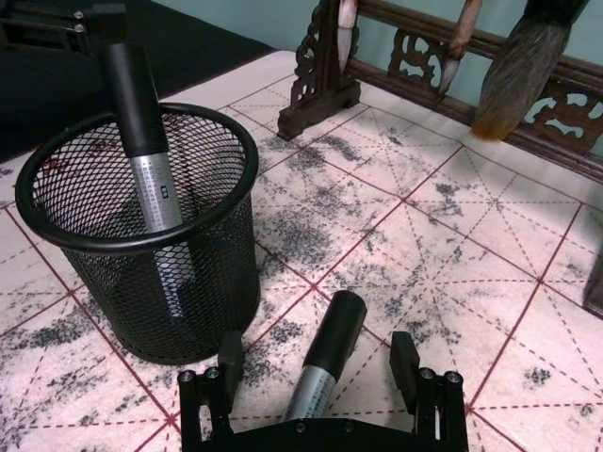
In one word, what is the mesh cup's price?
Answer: Unknown
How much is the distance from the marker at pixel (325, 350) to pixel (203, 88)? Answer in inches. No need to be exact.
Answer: 12
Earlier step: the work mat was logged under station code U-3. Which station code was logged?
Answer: The logged station code was U-3.
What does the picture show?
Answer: Gripper jaws are around a black and silver marker-like object on a stained, red-lined mat, near a black mesh cup holding a similar object and a carved wooden rack with hanging brushes.
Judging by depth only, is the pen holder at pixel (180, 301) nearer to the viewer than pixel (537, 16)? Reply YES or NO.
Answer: YES.
